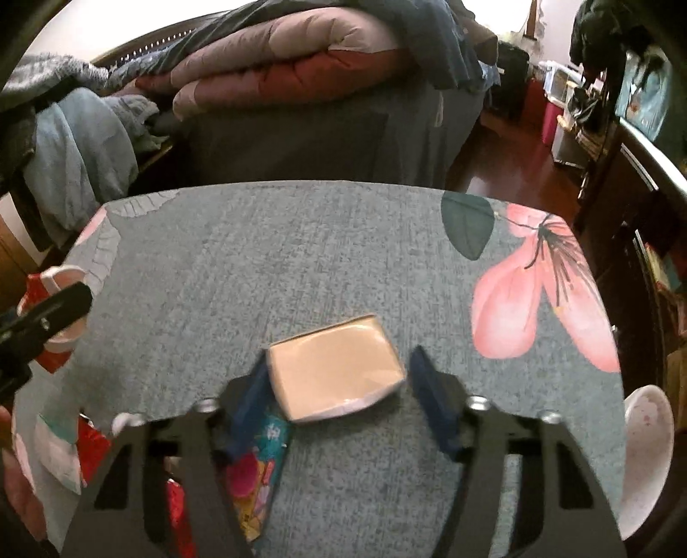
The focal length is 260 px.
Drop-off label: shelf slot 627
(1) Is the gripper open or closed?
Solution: The gripper is open.
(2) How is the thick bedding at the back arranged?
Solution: Folded in layers
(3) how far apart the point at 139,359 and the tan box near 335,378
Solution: 12.8cm.
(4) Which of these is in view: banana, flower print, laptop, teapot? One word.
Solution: Flower
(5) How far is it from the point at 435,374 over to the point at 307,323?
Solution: 7.1cm.
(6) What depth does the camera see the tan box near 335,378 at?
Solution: 10.1cm.
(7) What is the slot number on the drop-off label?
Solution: The slot number is 627.
